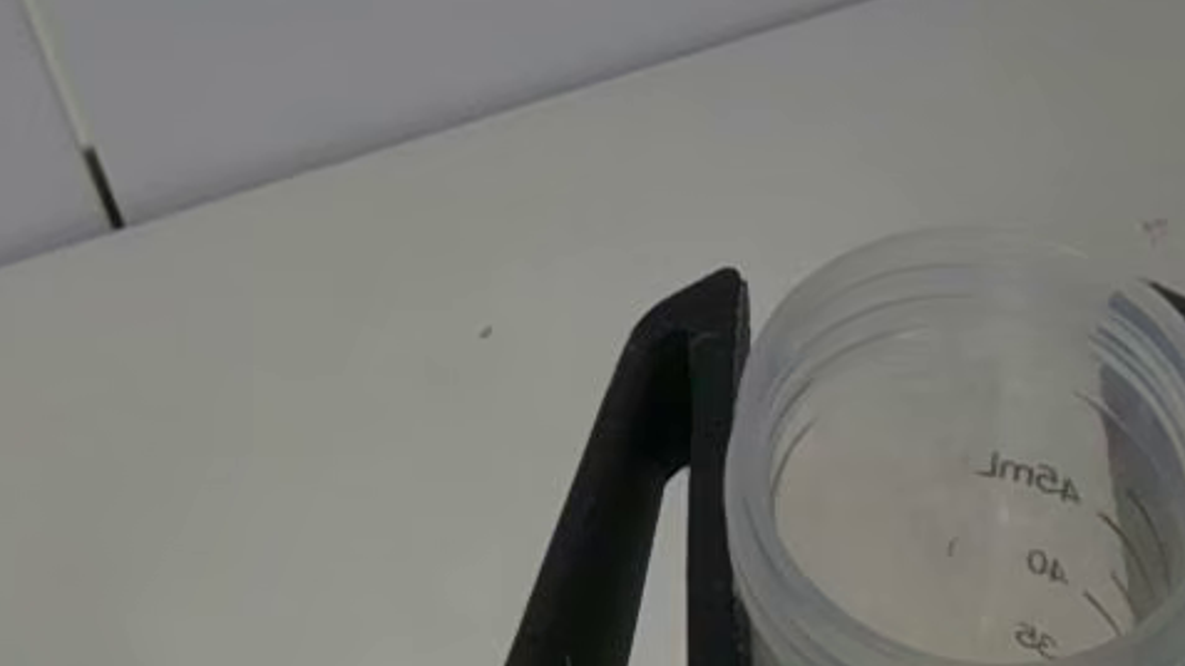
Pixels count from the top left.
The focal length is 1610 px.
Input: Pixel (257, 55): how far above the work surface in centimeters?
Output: Its height is 4.2 cm.
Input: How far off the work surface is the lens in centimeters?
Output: The camera is at 31.6 cm.
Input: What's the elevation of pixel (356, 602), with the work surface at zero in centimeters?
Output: It's 0.0 cm up.
